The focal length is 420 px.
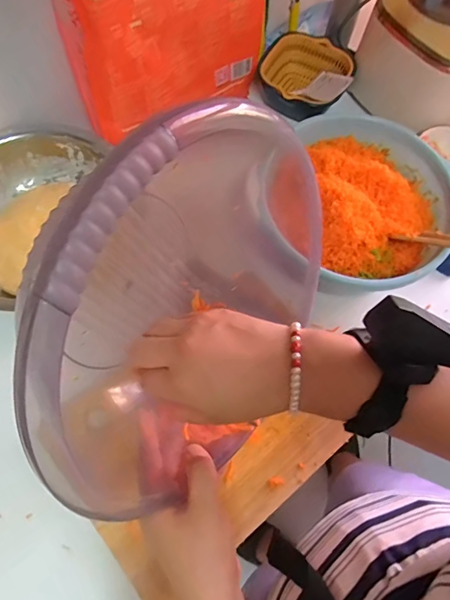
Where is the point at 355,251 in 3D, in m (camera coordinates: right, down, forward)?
(0.175, -0.065, 0.568)

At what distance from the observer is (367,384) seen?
29.1cm

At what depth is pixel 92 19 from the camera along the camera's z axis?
48.8 cm

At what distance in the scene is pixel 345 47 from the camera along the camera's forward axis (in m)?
0.78

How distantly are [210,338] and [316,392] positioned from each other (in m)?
0.08

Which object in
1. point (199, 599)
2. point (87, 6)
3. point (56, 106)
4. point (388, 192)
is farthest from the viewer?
point (56, 106)

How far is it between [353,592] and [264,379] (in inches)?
8.28

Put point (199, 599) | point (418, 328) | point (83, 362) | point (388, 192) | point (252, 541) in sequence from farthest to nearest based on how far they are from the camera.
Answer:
1. point (252, 541)
2. point (388, 192)
3. point (83, 362)
4. point (199, 599)
5. point (418, 328)

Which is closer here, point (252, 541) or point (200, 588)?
point (200, 588)

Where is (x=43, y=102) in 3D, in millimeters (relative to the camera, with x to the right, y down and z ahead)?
(-286, -310, 664)

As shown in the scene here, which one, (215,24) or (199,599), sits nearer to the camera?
(199,599)

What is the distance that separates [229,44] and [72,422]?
57.5cm

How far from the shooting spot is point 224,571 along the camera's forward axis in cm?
30.7

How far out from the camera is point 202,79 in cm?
66.2

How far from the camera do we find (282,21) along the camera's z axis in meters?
0.76

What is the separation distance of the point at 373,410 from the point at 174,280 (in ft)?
0.69

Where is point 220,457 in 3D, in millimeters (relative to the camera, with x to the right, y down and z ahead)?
(-4, 137, 370)

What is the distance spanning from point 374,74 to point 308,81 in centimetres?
12.5

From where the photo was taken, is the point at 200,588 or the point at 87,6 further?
the point at 87,6

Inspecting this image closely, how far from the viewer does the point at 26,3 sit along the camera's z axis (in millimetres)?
587

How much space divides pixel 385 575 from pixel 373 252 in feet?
1.22

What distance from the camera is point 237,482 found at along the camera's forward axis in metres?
0.51

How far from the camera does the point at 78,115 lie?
26.80 inches
